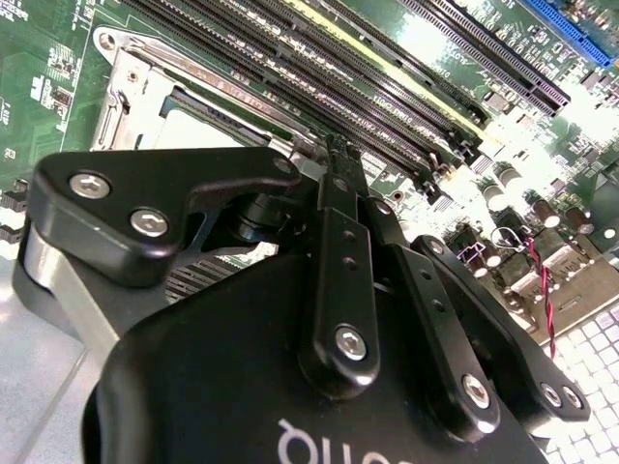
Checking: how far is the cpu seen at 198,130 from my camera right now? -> 14.7cm
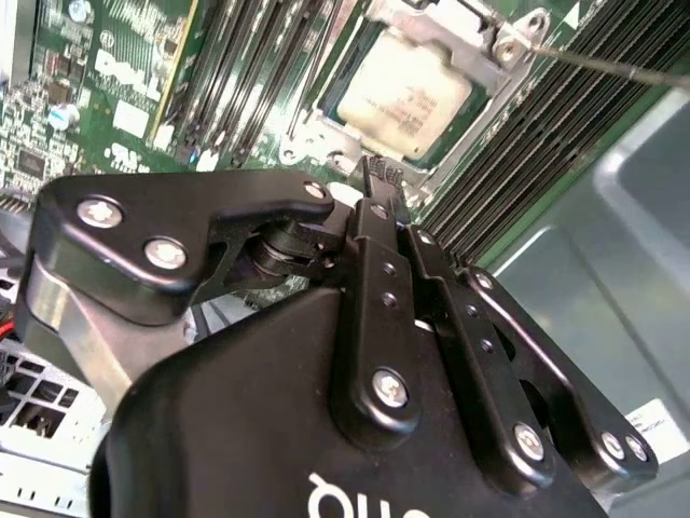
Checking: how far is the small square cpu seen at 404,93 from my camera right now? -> 16.9cm
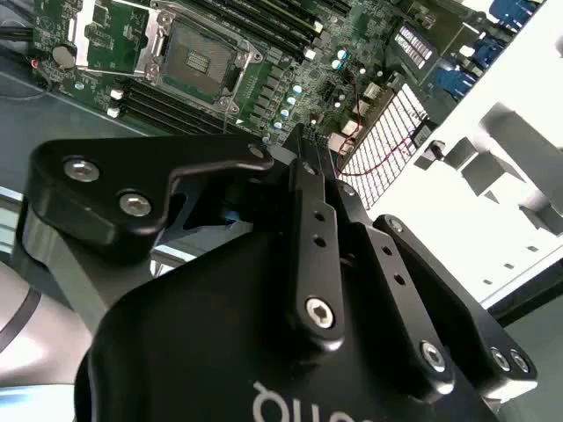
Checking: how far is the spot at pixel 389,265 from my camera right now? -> 9.4cm
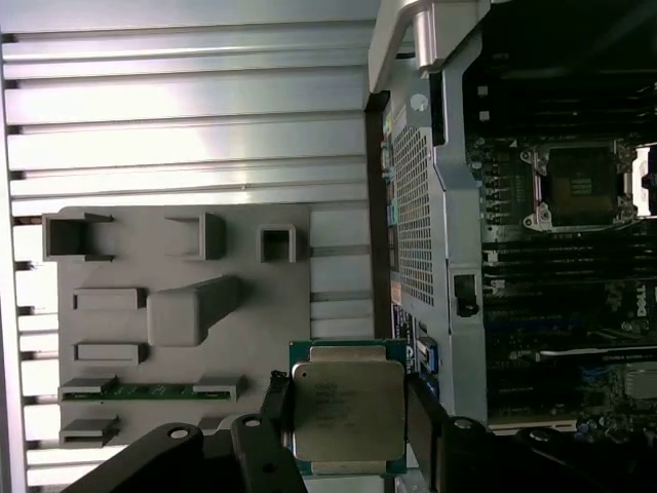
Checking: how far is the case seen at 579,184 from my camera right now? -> 34.1cm
